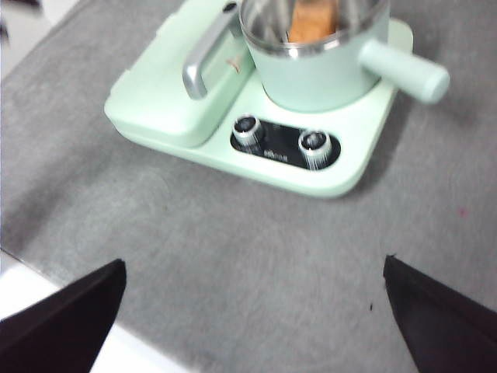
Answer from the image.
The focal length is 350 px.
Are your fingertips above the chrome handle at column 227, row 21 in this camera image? No.
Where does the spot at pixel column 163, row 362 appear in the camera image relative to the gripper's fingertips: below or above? Below.
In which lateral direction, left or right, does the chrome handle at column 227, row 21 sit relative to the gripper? Left.
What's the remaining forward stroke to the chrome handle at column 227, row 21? ~36.9 cm.
